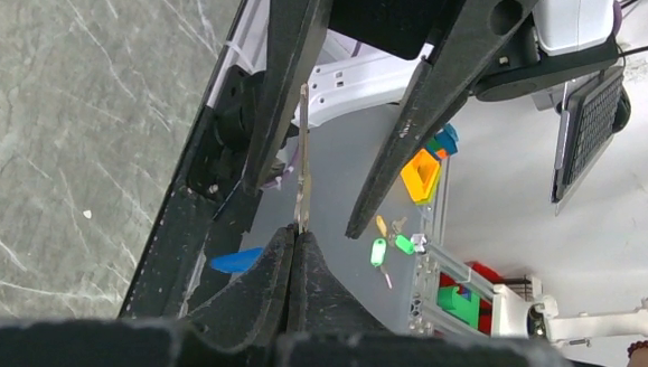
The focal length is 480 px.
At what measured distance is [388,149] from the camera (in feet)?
0.483

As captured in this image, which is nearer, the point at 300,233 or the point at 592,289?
the point at 300,233

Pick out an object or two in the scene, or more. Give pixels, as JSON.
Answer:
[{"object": "thin metal key", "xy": [303, 157]}]

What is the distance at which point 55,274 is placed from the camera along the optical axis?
48.2 cm

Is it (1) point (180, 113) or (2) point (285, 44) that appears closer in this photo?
(2) point (285, 44)

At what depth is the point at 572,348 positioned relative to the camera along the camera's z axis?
3.495ft

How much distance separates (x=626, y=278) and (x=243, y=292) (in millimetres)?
2369

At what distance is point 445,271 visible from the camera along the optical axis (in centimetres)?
99.6

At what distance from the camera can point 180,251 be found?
584mm

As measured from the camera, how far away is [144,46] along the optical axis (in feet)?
1.973

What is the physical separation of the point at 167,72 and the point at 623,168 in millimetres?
1288

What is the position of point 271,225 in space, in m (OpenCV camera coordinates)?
(-0.075, 0.060, 0.690)

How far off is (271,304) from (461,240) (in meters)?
2.101

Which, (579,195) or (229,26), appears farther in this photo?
(579,195)

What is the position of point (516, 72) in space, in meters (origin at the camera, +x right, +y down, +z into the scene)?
(0.178, -0.103, 0.448)

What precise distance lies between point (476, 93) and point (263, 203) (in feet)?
1.108

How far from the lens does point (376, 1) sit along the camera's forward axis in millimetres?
170

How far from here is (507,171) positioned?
4.962 feet
